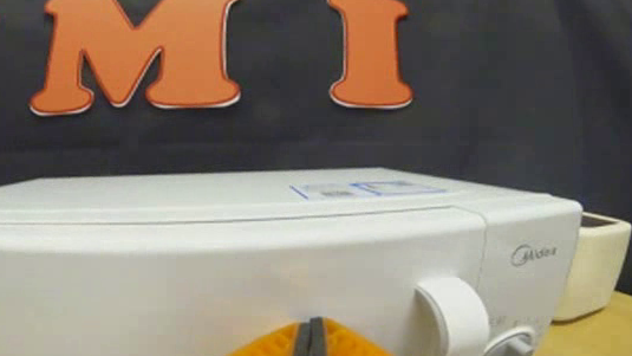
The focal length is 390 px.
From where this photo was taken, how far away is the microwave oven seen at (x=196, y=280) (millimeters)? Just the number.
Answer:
119
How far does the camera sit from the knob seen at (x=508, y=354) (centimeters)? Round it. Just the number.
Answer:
14
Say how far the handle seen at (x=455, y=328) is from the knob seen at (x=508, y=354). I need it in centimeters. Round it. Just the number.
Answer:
5
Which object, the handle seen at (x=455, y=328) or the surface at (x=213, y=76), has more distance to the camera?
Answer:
surface at (x=213, y=76)
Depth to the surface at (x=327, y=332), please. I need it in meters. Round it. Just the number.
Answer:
0.12
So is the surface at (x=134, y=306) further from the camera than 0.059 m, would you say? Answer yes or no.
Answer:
yes
